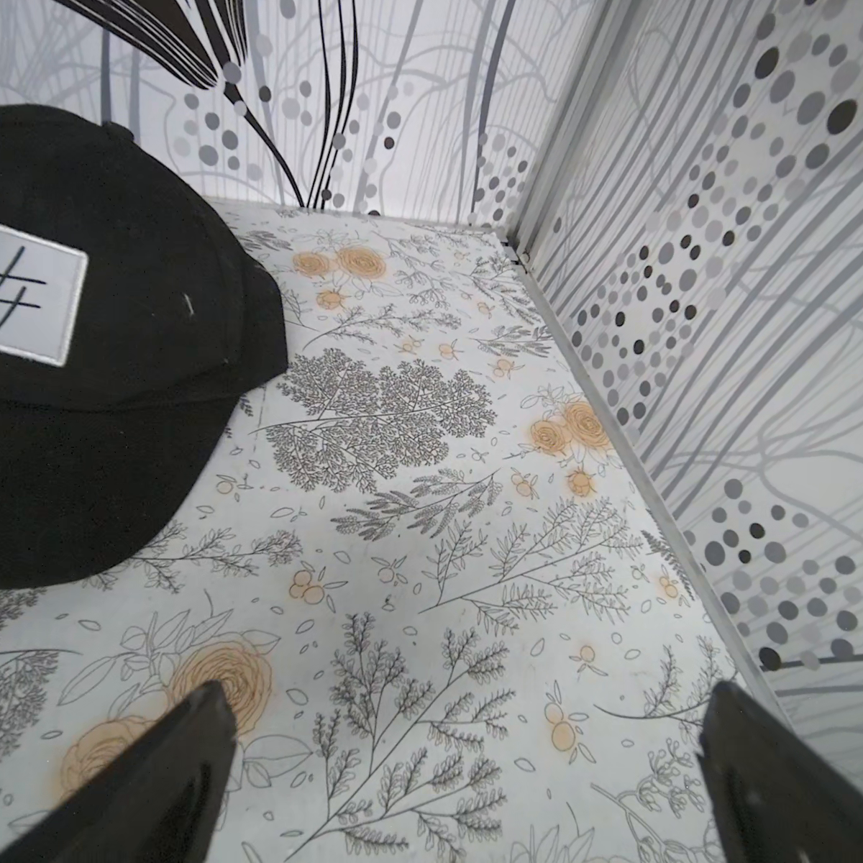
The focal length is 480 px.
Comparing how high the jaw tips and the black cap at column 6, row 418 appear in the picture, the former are lower.
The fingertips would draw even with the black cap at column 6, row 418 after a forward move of 13.3cm.
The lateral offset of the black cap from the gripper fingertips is 20.9cm to the left.
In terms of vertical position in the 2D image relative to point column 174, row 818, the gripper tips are further up.
